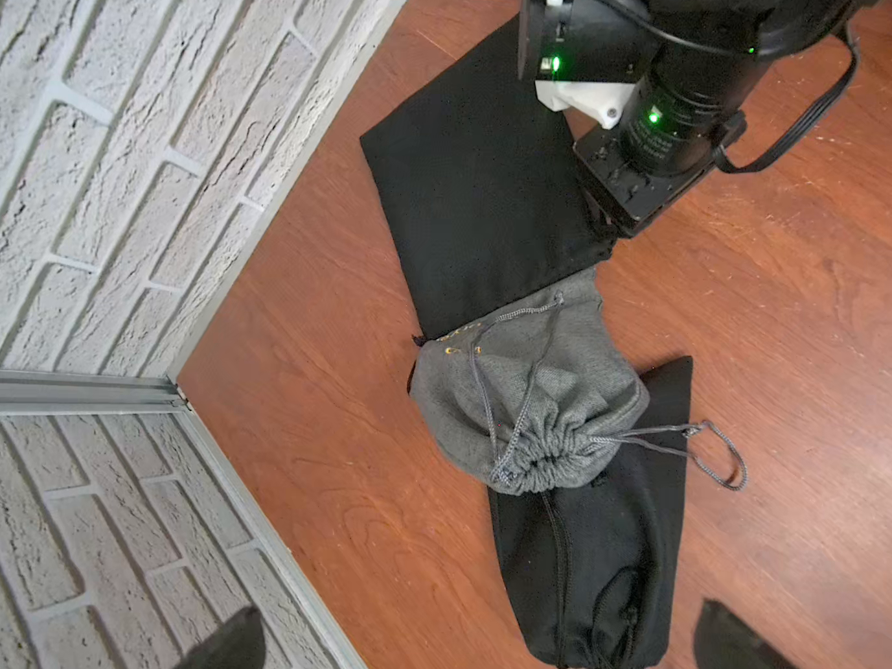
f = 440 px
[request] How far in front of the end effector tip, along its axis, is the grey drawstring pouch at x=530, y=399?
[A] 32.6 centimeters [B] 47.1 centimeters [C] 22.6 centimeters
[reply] C
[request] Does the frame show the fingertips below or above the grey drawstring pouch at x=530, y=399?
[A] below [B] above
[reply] A
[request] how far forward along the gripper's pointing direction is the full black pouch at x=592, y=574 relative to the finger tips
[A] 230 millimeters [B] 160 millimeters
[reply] B
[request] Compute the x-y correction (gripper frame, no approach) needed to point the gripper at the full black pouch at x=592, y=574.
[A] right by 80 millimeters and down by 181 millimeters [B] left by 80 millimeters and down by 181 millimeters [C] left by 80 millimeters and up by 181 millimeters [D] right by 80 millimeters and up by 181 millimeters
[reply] A
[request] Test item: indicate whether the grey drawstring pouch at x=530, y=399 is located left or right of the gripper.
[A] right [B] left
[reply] A
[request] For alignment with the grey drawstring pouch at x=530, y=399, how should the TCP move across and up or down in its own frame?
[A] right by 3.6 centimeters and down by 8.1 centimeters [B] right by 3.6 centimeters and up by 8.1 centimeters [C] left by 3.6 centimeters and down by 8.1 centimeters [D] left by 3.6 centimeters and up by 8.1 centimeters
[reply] A
